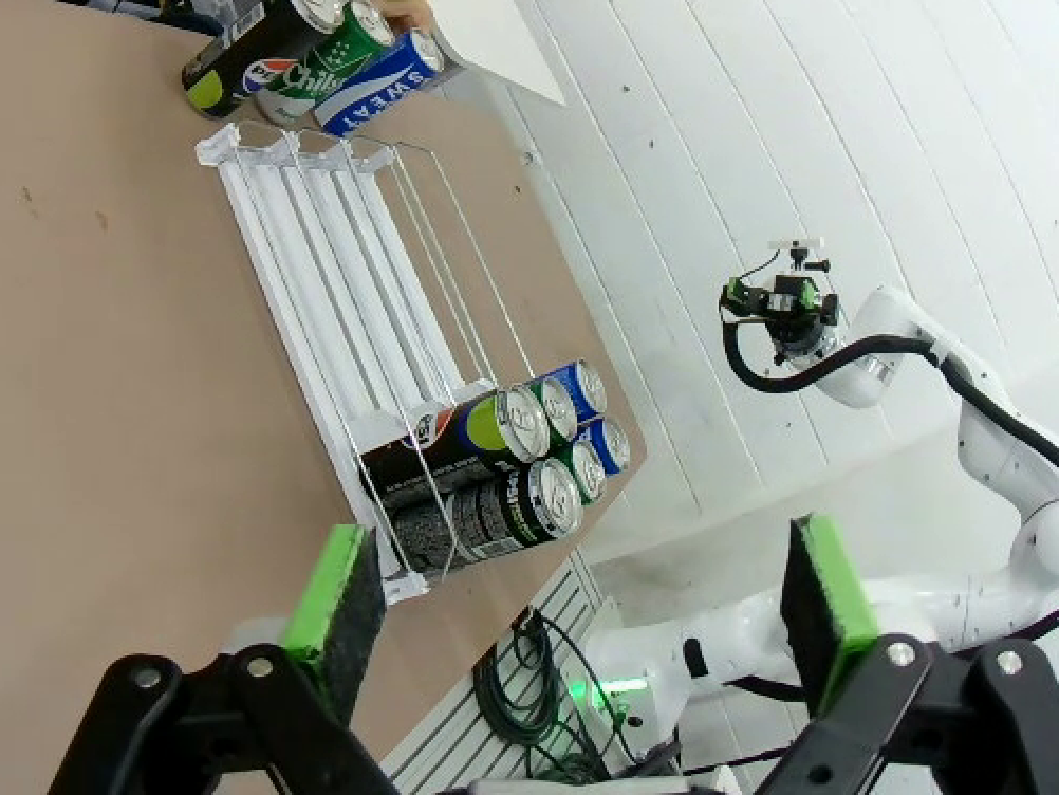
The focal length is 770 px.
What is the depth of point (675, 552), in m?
2.01
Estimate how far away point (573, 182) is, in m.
2.06
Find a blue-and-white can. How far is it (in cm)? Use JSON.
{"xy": [413, 64], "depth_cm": 68.2}
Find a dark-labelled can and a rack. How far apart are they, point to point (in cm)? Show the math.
Dark-labelled can: at (521, 510), depth ≈ 49.1 cm
Rack: at (318, 201), depth ≈ 66.6 cm
Difference in the image plane ≈ 28.0 cm
Depth difference = 66.6 − 49.1 = 17.5 cm
Straight-line distance = √(difference in the image plane² + depth difference²) = √(28.0² + 17.5²) = 33.0 cm
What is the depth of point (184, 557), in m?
0.41
